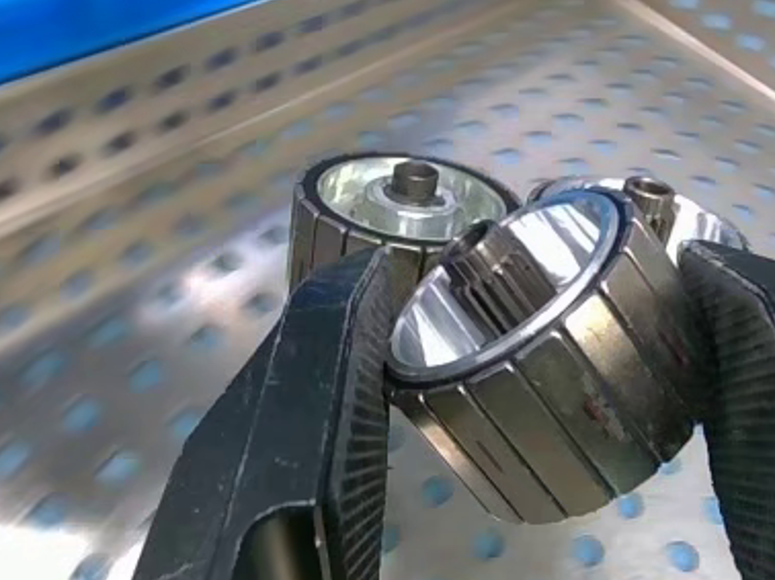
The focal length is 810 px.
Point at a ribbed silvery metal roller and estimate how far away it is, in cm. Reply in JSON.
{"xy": [546, 345], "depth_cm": 7.8}
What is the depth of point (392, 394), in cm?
8.6
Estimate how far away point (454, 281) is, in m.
0.092
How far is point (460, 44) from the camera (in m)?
0.266
